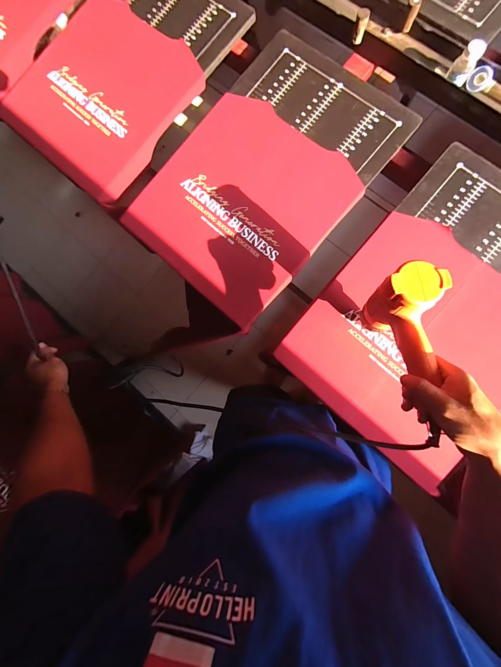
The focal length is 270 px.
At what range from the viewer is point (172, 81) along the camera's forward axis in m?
0.60

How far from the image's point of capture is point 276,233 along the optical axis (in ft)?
1.88

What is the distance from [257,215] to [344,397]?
0.44 metres

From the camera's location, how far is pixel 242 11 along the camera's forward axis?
1.907 feet

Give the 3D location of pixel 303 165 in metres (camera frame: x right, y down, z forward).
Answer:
(0.124, -0.391, 0.573)

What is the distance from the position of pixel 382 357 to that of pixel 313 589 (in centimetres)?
41.5

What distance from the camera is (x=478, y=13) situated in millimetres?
527

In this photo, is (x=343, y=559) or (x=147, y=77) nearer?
(x=343, y=559)

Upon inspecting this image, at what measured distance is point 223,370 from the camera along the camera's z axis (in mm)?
1519

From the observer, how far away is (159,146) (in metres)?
0.65

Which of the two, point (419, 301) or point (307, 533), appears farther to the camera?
point (419, 301)

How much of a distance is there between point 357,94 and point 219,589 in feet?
2.79

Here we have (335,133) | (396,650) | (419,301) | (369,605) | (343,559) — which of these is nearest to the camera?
(396,650)

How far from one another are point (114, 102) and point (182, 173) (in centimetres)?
28.2

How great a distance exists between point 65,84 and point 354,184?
78.4 cm

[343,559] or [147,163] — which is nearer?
[343,559]

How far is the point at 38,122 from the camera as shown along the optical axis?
63.6 cm

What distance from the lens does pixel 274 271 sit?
0.57 m

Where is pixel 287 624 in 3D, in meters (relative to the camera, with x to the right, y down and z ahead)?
(0.026, 0.194, 0.200)

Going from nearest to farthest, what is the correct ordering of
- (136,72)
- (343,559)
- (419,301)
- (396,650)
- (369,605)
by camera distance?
(396,650), (369,605), (343,559), (419,301), (136,72)

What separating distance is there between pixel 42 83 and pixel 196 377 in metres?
1.29

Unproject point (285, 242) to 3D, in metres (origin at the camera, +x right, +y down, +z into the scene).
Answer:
(0.079, -0.206, 0.568)

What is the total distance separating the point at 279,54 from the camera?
1.861 ft
